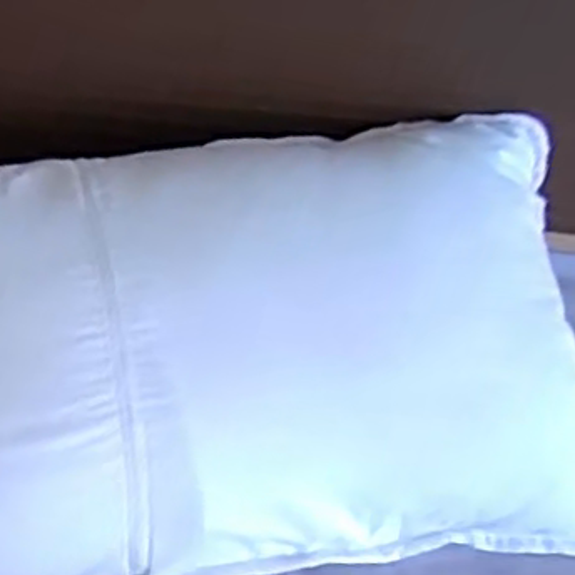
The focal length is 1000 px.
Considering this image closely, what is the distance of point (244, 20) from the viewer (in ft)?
2.62

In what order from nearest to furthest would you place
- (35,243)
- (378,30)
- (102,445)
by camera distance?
(102,445), (35,243), (378,30)

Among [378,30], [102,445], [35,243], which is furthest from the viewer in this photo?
[378,30]

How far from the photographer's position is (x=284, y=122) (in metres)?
0.93

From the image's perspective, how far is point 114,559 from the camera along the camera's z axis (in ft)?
2.26

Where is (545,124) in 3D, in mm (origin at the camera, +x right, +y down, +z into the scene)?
(230, -145, 946)

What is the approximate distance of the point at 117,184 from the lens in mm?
807

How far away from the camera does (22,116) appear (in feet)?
2.95

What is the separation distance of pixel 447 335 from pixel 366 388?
84 mm

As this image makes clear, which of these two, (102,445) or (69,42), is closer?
(102,445)

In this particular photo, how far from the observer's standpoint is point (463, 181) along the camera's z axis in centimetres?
86.0

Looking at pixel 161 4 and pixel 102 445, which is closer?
pixel 102 445

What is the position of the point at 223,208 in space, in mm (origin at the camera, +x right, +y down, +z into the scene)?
(-52, -63, 801)

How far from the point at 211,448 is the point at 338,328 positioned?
13.2cm

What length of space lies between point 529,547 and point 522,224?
26.9cm

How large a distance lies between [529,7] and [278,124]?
0.23m

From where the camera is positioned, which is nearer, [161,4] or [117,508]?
[117,508]

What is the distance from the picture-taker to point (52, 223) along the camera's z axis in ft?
2.47

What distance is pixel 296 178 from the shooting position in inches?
32.88

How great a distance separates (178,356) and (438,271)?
222 millimetres

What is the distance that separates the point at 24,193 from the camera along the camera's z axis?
0.77 meters

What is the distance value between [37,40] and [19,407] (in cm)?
33.0

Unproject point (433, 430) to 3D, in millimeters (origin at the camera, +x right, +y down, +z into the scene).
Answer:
(104, 103, 726)
